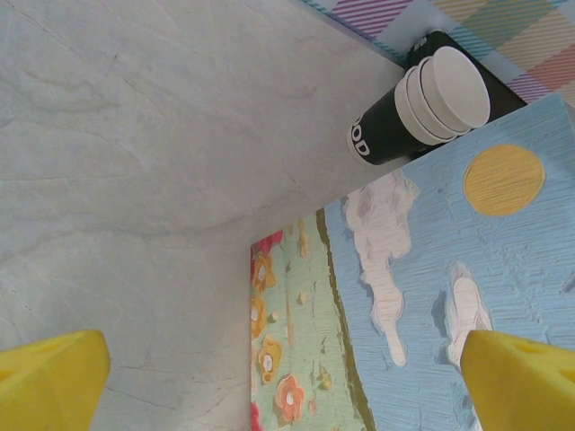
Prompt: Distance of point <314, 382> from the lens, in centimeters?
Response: 24.0 cm.

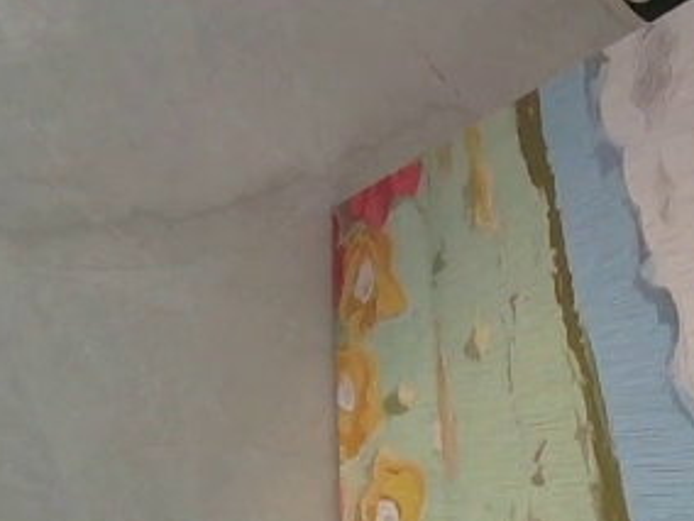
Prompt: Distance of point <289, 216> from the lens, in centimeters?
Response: 33.9 cm.

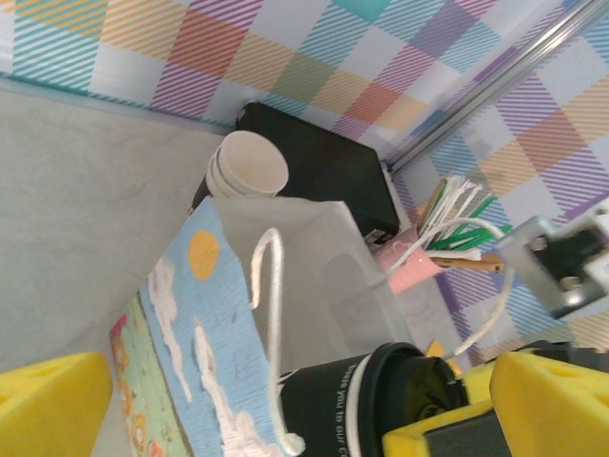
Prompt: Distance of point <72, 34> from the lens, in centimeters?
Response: 46.6 cm.

